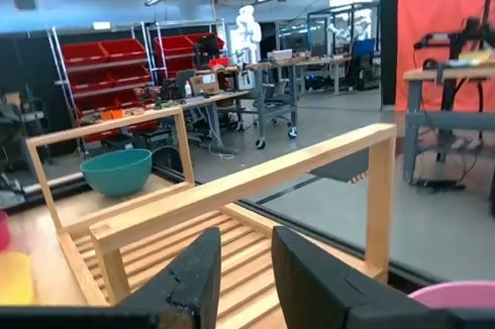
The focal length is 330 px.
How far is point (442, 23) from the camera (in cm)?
396.7
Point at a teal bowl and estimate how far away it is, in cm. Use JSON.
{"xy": [115, 171], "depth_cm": 61.9}
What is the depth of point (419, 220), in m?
2.008
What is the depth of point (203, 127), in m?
4.820
